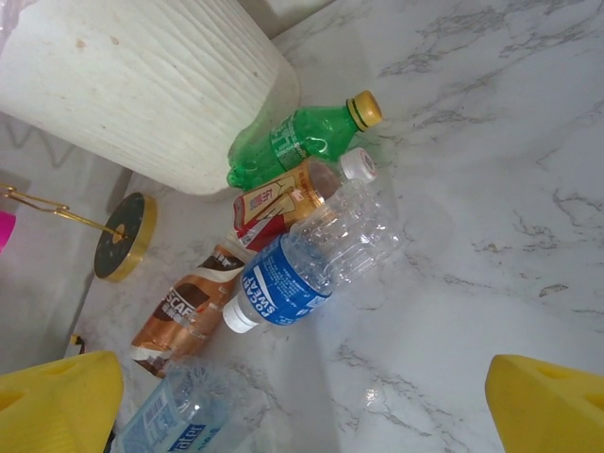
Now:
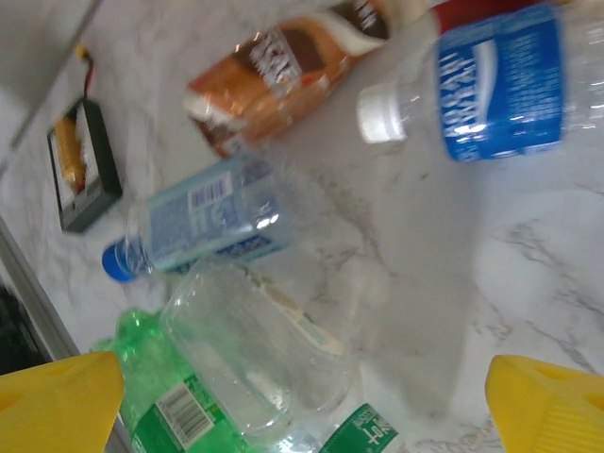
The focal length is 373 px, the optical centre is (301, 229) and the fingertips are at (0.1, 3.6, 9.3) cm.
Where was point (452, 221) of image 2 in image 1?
[308, 360]
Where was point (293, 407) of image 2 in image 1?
out of view
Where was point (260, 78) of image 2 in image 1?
[172, 320]
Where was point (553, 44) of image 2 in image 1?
[282, 257]
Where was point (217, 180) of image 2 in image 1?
[157, 397]
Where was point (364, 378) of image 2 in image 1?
out of view
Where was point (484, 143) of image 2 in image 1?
[284, 313]
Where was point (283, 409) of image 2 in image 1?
out of view
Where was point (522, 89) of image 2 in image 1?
[279, 282]
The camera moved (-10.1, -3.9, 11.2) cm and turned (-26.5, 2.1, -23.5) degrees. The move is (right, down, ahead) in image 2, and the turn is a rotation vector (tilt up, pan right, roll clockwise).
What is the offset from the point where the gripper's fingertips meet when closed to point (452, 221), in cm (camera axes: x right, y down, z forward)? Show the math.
Same point in image 1: (308, 360)
Lens distortion: small
Corrected for the turn = (308, 360) rotated by (26.5, -2.1, 23.5) degrees = (279, 176)
Parallax in x = 279 − 452 = -173 px
Pixels from centre = 279 − 301 = -22 px
Depth = (focal length × move right − pixels from centre × move ahead) ÷ parallax = (373 × (-10.1) − (-22) × 11.2) ÷ (-173) = (-3767.3 − (-246.4)) ÷ (-173) = -3520.9 ÷ (-173) = 20.4 cm
Right of the camera = (x − centre x) × depth ÷ focal length = (452 − 301) × 20.4 ÷ 373 = 8.3 cm
Down from the camera = (y − centre y) × depth ÷ focal length = (221 − 229) × 20.4 ÷ 373 = -0.4 cm
Offset = (right, down, depth) − fingertips = (8.3, -0.4, 20.4) − (0.1, 3.6, 9.3) = (8.2, -4.0, 11.1) cm
Between the fingers? no
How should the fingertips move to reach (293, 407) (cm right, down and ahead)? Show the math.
Same point in image 1: out of view, so can't triangulate
Depth ≈ 17.8 cm
Right of the camera = (x − centre x) × depth ÷ focal length = (293 − 301) × 17.8 ÷ 373 = -0.4 cm
Down from the camera = (y − centre y) × depth ÷ focal length = (407 − 229) × 17.8 ÷ 373 = 8.5 cm
Offset = (right, down, depth) − fingertips = (-0.4, 8.5, 17.8) − (0.1, 3.6, 9.3) = (-0.5, 4.9, 8.5) cm
Between the fingers? no
